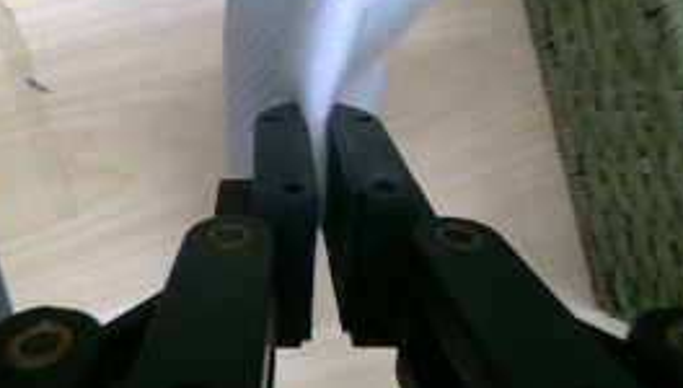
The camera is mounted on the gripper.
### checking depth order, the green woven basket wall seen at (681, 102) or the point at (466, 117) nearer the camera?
the green woven basket wall seen at (681, 102)

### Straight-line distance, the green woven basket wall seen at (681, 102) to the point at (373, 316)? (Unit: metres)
0.13 m

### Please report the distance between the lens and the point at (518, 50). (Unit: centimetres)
23 cm

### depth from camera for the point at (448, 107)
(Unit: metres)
0.23 m

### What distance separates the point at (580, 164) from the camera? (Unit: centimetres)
23 cm

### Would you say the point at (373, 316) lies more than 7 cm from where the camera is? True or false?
true

